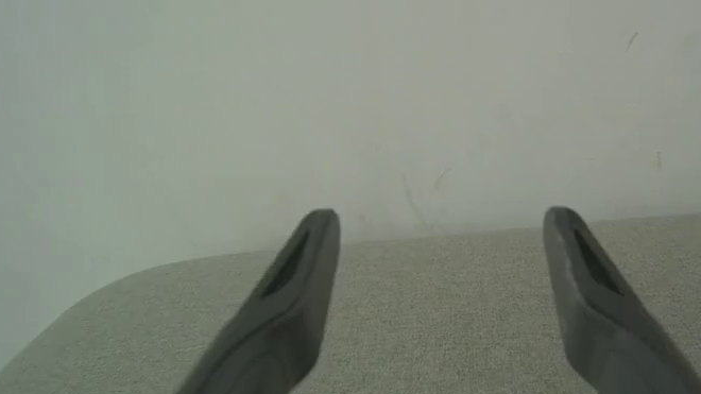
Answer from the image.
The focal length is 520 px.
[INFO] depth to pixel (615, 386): 3 in
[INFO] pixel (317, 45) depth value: 19 in
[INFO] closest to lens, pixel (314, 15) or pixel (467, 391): pixel (467, 391)
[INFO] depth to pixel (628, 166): 19 in
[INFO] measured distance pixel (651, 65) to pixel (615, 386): 18 in
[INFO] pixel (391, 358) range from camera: 12 in
